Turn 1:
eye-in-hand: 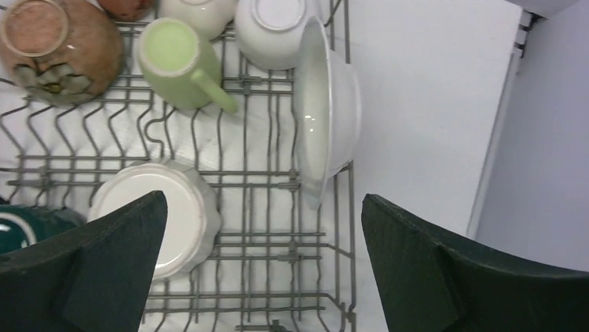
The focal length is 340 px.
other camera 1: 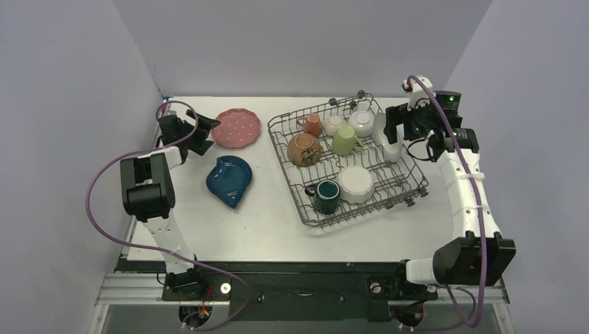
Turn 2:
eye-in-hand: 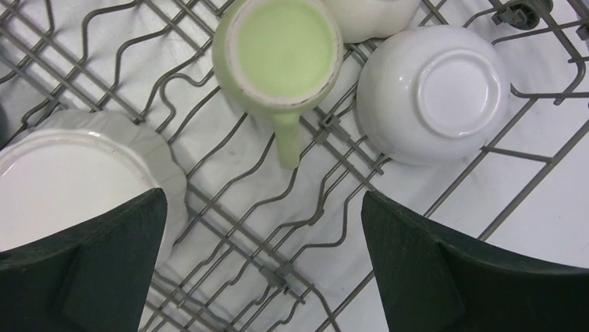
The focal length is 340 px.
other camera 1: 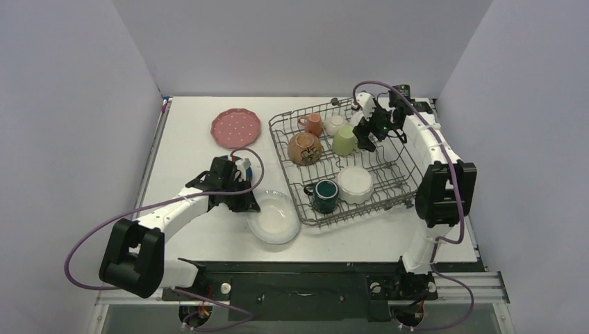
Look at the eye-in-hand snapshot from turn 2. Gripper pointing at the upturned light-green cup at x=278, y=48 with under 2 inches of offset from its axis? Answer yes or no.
yes
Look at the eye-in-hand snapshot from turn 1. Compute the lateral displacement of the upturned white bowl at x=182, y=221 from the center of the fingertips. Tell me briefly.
3.4 inches left.
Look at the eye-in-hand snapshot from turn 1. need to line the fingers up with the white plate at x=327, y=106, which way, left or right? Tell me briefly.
It's right for the white plate at x=327, y=106.
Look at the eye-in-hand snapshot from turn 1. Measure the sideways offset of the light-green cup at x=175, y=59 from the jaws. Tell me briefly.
Close to 3.2 inches left.
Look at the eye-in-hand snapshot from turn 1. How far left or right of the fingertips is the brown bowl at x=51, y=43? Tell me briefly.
8.6 inches left, roughly.
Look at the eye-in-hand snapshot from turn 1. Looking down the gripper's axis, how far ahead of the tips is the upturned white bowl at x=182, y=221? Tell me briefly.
3.5 inches more.
